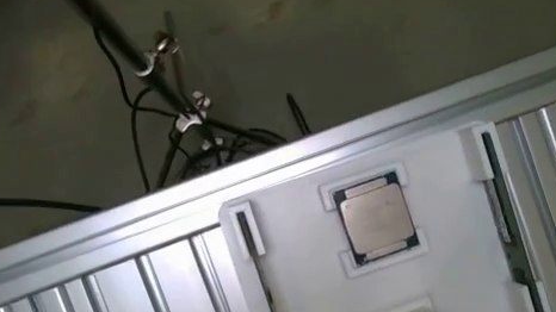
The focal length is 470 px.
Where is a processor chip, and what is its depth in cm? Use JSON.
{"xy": [378, 220], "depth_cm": 30.7}
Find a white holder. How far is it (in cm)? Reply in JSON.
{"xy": [430, 276], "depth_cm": 32.2}
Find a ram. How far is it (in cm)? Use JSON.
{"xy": [510, 223], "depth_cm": 30.5}
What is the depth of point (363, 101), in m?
1.165
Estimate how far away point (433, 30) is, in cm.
117.7
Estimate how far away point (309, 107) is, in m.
1.162
